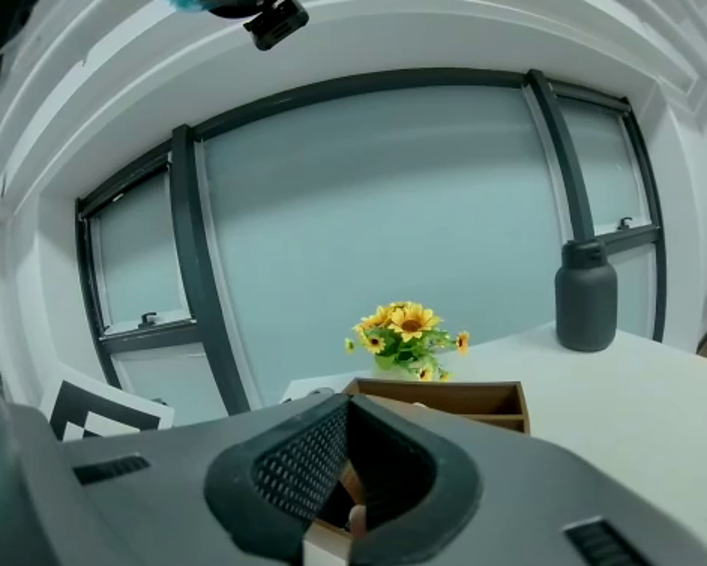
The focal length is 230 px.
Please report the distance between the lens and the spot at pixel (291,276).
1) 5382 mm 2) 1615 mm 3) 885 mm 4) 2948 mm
3
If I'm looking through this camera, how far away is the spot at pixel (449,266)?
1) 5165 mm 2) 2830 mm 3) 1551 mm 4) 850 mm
4
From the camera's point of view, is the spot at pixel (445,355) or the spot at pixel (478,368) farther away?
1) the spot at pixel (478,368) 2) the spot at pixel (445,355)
2
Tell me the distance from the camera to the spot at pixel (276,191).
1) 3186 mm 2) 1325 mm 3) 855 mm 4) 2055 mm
3
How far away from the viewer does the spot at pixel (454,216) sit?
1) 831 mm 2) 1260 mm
1
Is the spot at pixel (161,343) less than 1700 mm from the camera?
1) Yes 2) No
1
